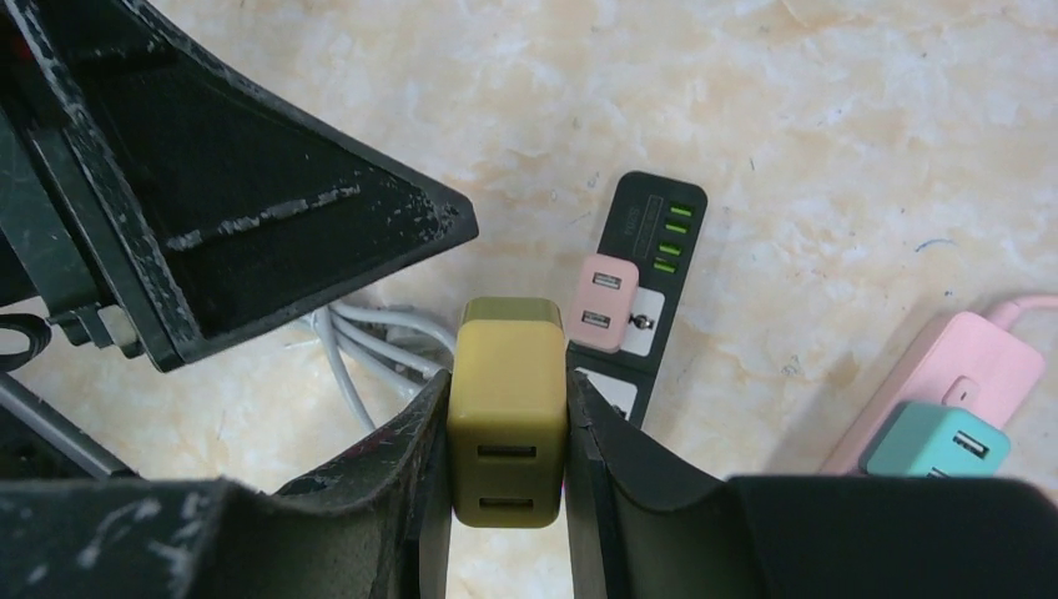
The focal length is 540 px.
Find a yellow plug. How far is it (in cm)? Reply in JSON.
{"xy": [508, 418], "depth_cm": 11.1}
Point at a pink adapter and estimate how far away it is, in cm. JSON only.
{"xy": [967, 367], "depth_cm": 25.3}
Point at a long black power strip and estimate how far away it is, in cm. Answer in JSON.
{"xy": [655, 219], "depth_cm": 28.5}
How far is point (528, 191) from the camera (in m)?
0.331
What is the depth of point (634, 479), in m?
0.075
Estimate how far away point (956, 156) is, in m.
0.290
